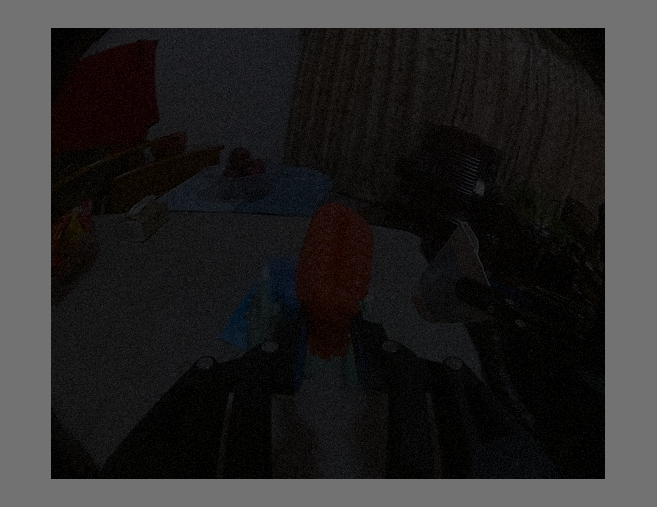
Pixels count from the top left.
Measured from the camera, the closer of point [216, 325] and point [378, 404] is point [378, 404].
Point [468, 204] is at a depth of 1472 millimetres.
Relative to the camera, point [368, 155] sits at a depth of 2007 millimetres.
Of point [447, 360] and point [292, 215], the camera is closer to point [447, 360].
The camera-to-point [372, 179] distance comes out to 2109 millimetres.
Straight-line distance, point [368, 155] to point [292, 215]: 1803 millimetres.
